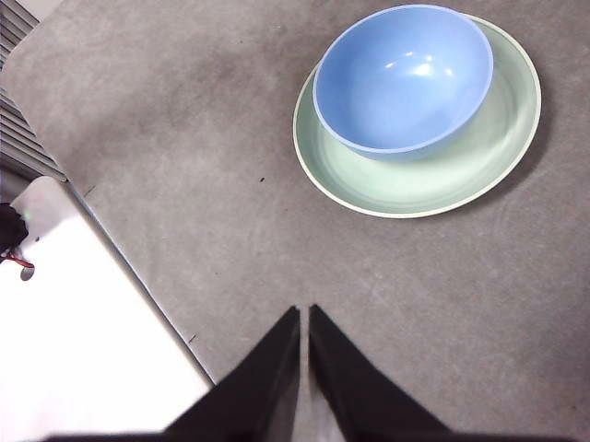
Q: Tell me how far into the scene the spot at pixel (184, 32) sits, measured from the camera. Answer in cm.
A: 51 centimeters
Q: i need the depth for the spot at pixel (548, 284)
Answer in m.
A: 0.29 meters
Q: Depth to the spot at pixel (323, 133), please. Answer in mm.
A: 396 millimeters
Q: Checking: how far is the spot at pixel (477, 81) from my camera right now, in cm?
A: 32 centimeters
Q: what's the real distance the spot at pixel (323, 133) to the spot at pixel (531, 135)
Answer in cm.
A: 17 centimeters
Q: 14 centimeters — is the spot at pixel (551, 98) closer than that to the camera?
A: nope
